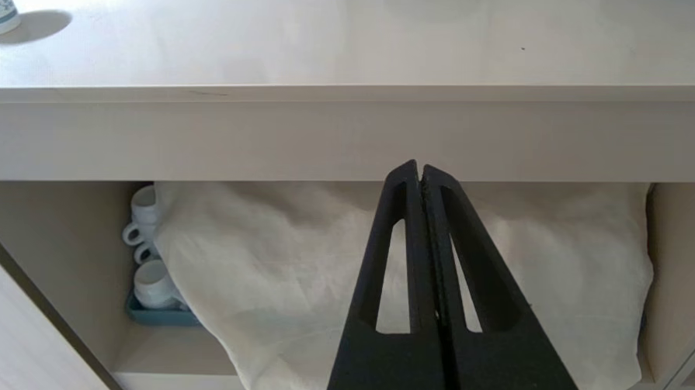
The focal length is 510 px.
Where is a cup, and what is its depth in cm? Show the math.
Pixel: (156, 294)
Edge pixels: (141, 264), (165, 309)
Size in the image = √((165 - 141)² + (309 - 264)²) = 51 px
Actual size ≈ 7.7 cm
Distance from the camera = focal length · actual size / size in the image = 510 · 7.7 / 51 = 77.0 cm
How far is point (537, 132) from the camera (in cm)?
41.1
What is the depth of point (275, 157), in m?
0.44
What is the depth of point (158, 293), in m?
0.77
